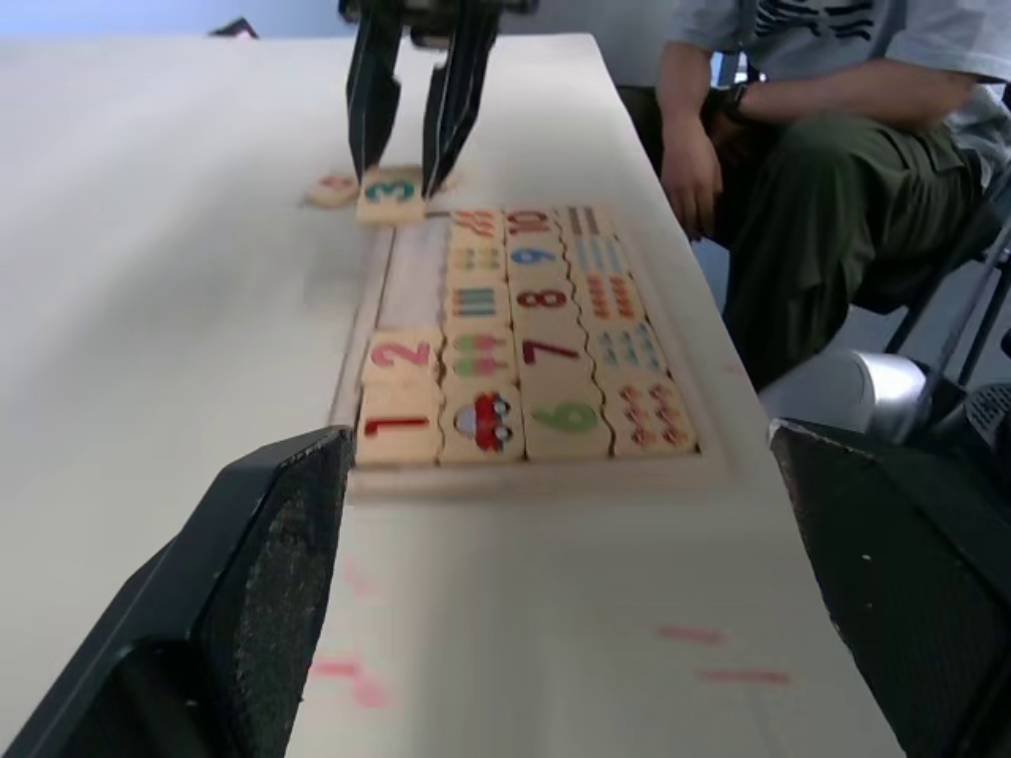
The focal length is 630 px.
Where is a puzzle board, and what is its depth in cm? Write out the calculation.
Location: (514, 362)
Endpoints: (346, 357), (677, 346)
Size in the image = √((677 - 346)² + (357 - 346)²) = 331 px
Real size ≈ 13.4 cm
Depth = focal length × real size / size in the image = 630 × 13.4 / 331 = 25.5 cm
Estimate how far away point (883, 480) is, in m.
0.074
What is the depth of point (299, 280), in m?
0.298
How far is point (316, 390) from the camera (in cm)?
23.6
